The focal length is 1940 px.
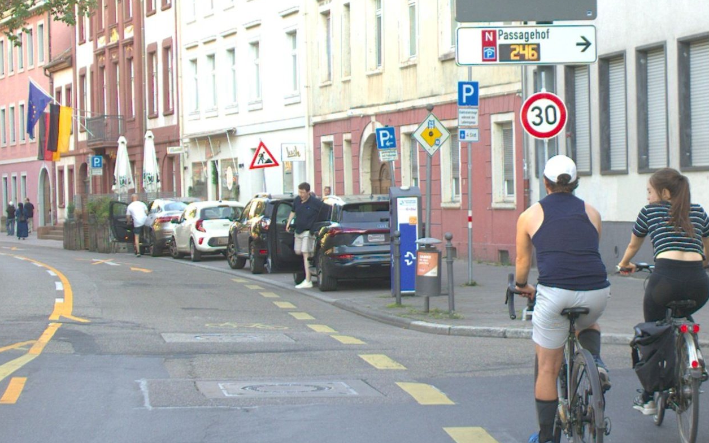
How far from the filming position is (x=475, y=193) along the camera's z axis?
140 feet

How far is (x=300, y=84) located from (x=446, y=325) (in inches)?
1350

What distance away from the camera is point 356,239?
1271 inches

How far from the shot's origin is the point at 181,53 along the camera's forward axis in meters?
71.6

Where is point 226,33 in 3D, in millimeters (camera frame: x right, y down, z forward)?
(-4340, -6315, 65545)

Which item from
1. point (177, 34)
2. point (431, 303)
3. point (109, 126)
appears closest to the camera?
point (431, 303)

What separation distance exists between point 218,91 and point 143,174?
3875 millimetres

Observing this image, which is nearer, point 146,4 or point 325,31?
point 325,31

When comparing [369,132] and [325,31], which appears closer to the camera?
[369,132]

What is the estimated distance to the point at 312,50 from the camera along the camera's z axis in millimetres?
56930

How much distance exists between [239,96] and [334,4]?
10.6 metres

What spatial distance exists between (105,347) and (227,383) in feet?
13.4

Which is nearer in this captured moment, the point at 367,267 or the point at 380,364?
the point at 380,364

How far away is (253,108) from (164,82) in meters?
12.6

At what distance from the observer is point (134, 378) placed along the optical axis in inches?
641

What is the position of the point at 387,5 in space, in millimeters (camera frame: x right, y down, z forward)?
(828, -5339, 48342)

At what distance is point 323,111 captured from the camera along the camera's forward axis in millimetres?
55188

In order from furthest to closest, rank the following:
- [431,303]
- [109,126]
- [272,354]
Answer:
[109,126] → [431,303] → [272,354]

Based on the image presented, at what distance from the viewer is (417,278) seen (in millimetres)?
29943

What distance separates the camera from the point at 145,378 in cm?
1632

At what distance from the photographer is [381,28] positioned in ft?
160

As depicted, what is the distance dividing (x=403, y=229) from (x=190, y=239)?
19.2 meters

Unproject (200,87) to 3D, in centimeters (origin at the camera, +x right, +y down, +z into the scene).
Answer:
(-547, -471, 6896)
